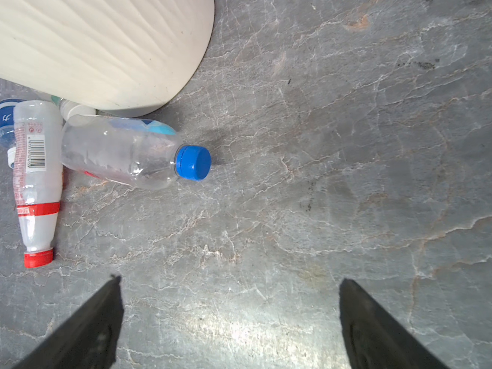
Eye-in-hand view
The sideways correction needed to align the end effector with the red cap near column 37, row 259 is 24.6 cm to the left.
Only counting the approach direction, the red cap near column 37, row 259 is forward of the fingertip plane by 17.2 cm.
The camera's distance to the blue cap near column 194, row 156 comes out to 22.6 cm.
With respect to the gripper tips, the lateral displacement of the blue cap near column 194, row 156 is 2.9 cm to the left.
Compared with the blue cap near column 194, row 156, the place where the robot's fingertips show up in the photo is lower.
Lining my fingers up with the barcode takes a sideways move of 25.4 cm to the left.
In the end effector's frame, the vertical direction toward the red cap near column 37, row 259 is down.
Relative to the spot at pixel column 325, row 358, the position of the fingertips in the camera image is higher.
